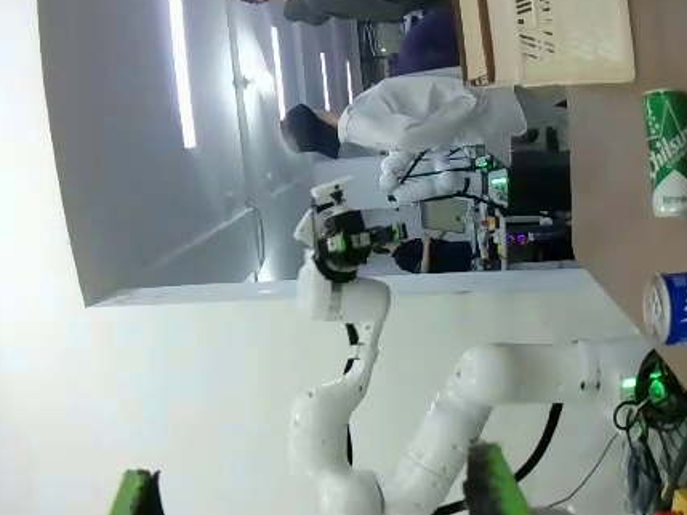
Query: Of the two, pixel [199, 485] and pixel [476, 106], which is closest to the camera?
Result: Should be pixel [476, 106].
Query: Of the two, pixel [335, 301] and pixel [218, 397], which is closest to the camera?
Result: Should be pixel [335, 301].
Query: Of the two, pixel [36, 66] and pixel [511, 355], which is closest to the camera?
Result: Should be pixel [511, 355].
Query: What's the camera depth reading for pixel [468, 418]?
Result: I'd estimate 0.96 meters.
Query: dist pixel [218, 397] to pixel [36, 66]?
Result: It's about 1.52 meters.
